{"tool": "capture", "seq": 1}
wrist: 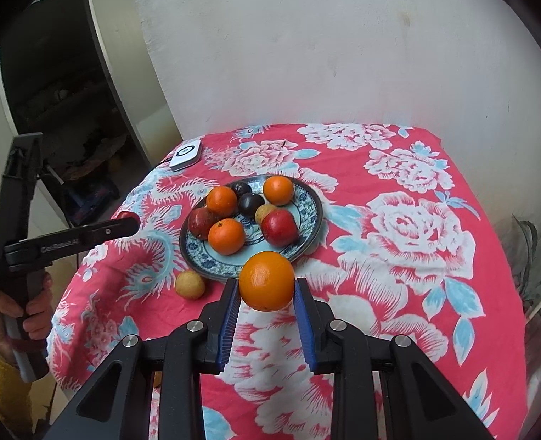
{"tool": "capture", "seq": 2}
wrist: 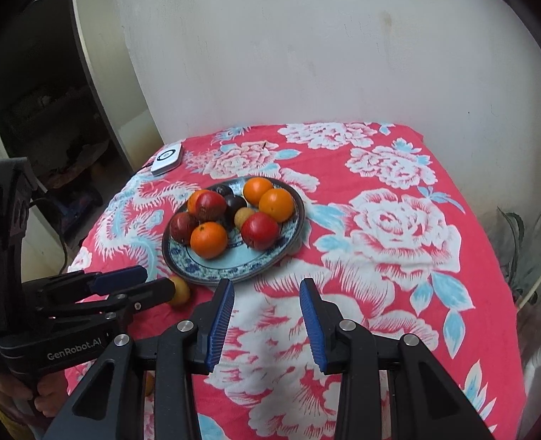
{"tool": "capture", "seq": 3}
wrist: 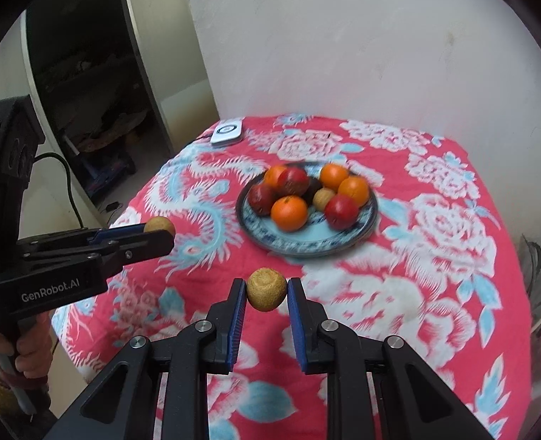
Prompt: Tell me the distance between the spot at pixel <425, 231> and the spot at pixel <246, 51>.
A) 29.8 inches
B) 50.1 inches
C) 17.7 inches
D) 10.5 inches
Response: C)

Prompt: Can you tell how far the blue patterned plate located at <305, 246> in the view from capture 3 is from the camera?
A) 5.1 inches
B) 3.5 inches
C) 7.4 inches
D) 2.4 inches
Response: C)

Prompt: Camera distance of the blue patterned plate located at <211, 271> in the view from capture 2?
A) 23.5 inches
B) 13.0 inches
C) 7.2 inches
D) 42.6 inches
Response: C)

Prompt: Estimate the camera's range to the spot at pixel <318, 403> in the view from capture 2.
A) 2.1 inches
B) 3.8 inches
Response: B)

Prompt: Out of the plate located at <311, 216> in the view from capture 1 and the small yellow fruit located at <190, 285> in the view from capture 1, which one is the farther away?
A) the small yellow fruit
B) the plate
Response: B)

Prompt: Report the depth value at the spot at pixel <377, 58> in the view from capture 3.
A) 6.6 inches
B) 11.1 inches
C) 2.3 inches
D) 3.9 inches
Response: B)

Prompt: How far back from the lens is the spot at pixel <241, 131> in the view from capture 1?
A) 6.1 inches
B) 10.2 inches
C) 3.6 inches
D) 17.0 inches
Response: D)

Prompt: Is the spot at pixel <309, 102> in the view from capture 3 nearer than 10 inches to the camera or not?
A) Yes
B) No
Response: B)

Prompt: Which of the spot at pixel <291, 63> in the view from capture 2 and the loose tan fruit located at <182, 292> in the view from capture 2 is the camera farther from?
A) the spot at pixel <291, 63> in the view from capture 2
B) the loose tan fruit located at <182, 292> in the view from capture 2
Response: A)

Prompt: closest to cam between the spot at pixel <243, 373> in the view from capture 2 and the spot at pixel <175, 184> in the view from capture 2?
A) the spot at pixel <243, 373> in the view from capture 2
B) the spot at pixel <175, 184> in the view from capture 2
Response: A)

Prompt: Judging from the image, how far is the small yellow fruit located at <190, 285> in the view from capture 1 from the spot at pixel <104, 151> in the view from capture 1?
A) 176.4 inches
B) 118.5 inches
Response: B)

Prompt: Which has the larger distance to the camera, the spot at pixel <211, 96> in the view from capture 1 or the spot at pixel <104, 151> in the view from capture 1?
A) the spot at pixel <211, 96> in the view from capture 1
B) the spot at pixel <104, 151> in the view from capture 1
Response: B)

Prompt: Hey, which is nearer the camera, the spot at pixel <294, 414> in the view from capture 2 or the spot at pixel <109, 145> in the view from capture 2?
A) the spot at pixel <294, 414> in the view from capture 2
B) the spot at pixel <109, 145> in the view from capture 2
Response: A)

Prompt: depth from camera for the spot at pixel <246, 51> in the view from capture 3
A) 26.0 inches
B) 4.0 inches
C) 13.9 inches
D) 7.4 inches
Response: C)

